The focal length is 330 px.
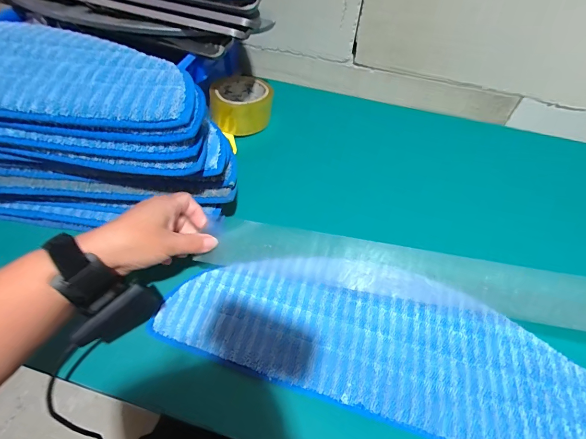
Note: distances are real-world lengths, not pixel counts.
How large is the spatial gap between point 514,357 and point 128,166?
1.480 feet

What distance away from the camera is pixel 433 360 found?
13.16 inches

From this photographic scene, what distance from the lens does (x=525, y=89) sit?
22.46 inches

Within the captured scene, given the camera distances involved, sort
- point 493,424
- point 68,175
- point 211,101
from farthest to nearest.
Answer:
point 211,101
point 68,175
point 493,424

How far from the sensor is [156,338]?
0.343m

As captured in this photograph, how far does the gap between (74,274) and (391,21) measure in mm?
583

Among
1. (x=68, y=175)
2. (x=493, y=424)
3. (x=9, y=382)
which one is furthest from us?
(x=9, y=382)

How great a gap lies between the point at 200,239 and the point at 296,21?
1.465ft

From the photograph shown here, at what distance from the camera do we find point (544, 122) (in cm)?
59.0

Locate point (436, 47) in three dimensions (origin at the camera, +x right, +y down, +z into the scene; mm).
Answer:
(247, -296, 559)

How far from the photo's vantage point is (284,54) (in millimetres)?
625

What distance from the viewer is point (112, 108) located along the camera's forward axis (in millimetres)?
305

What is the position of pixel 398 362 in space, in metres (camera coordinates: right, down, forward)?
(0.107, 0.146, 0.332)

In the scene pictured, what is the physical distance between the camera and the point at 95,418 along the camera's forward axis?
3.109 ft

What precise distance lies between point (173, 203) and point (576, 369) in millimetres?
451

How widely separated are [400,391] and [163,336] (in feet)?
0.808

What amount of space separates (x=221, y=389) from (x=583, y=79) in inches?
28.08

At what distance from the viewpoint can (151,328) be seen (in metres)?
0.347

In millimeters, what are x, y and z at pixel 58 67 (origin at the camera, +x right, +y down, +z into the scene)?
(-239, -155, 331)

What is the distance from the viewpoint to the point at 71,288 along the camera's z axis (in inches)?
9.96

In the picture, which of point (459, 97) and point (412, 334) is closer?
point (412, 334)

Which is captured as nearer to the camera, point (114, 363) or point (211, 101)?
point (114, 363)

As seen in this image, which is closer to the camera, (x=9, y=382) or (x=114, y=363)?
(x=114, y=363)
